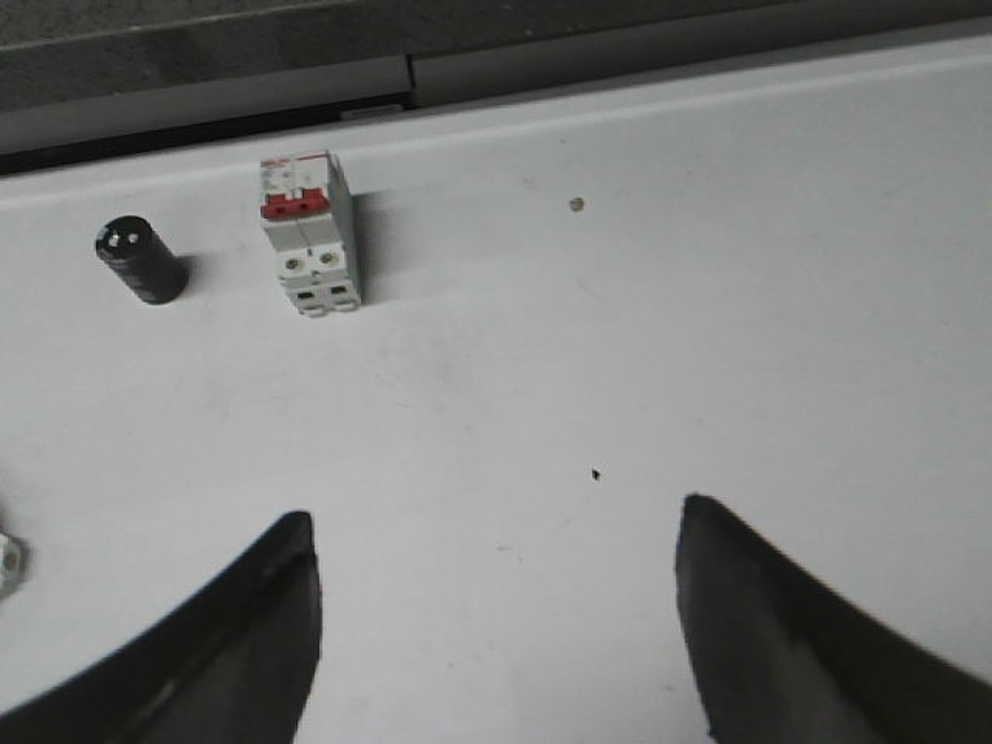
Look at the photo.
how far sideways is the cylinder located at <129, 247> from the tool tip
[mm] Left by 194 millimetres
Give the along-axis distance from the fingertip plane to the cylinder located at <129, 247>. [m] Around 0.297 metres
